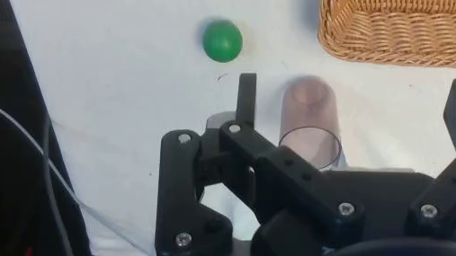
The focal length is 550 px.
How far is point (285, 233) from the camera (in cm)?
13.7
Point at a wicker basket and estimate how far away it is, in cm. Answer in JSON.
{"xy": [406, 3], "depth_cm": 56.2}
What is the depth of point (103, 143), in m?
0.75
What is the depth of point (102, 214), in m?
0.87
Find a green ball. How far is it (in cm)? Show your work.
Pixel: (222, 35)
Endpoints: (223, 21), (223, 62)
Size in the image = 62 - 21 = 41 px
Physical size ≈ 4.3 cm
Depth = focal length · physical size / size in the image = 550 · 4.3 / 41 = 57.7 cm
